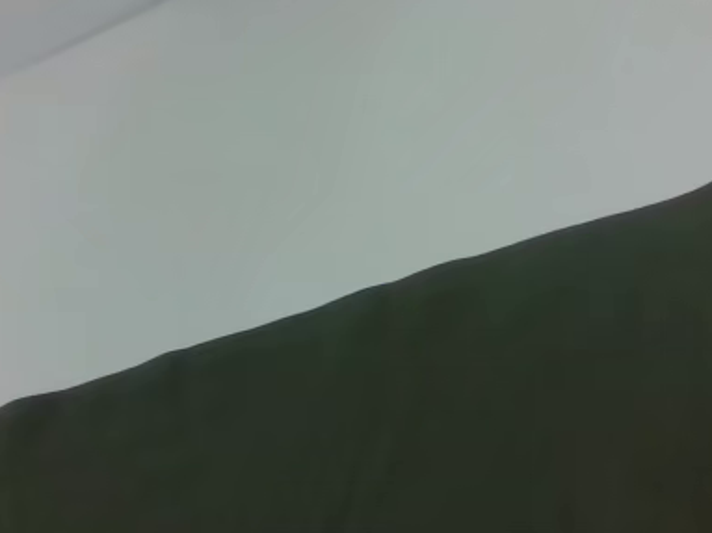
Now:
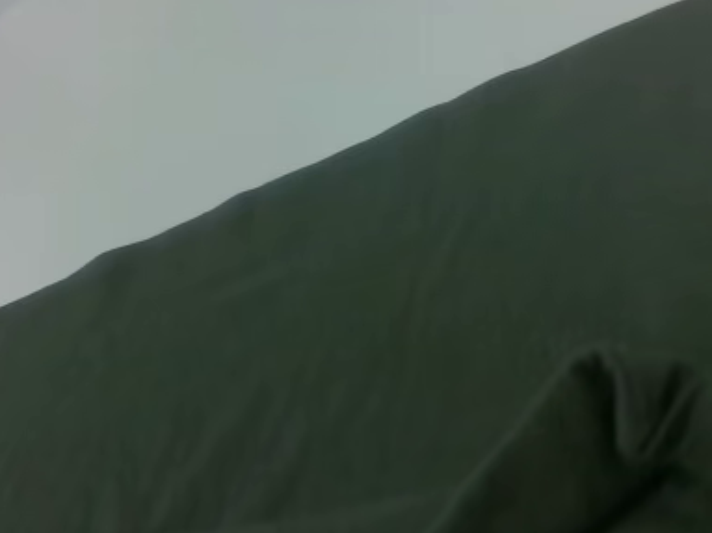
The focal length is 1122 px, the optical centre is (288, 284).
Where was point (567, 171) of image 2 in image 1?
[517, 379]
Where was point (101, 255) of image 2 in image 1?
[13, 401]
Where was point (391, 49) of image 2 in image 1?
[333, 216]
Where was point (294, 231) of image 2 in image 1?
[225, 403]
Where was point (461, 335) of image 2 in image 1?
out of view
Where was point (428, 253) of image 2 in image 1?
[369, 449]
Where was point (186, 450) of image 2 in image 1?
out of view
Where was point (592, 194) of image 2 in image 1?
[543, 407]
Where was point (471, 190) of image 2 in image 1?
[415, 384]
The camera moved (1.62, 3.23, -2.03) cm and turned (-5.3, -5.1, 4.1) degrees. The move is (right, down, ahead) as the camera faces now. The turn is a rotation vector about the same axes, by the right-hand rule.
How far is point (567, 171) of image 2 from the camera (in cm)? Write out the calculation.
Same point in image 1: (517, 379)
Lens distortion: small
Corrected for the turn = (517, 379) rotated by (5.3, 5.1, -4.1) degrees = (625, 255)
Disparity in y = 255 - 171 = 84 px
Pixels from centre = 255 - 284 = -29 px
Depth = (focal length × move down - pixels from centre × move ahead) / disparity = (1122 × 3.23 - (-29) × (-2.03)) / 84 = (3624.06 - 58.87) / 84 = 3565.19 / 84 = 42.4 cm
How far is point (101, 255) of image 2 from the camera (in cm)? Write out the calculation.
Same point in image 1: (13, 401)
Lens distortion: small
Corrected for the turn = (13, 401) rotated by (5.3, 5.1, -4.1) degrees = (123, 311)
Disparity in y = 311 - 255 = 56 px
Pixels from centre = 311 - 284 = 27 px
Depth = (focal length × move down - pixels from centre × move ahead) / disparity = (1122 × 3.23 - 27 × (-2.03)) / 56 = (3624.06 - (-54.81)) / 56 = 3678.87 / 56 = 65.7 cm
